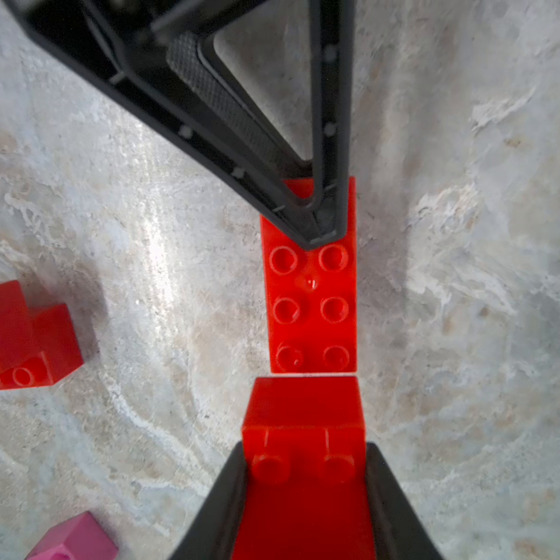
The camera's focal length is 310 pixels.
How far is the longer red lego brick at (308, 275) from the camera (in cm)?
10.2
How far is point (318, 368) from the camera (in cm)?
10.8
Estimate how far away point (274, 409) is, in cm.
8.4
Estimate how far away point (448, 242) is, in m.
0.14
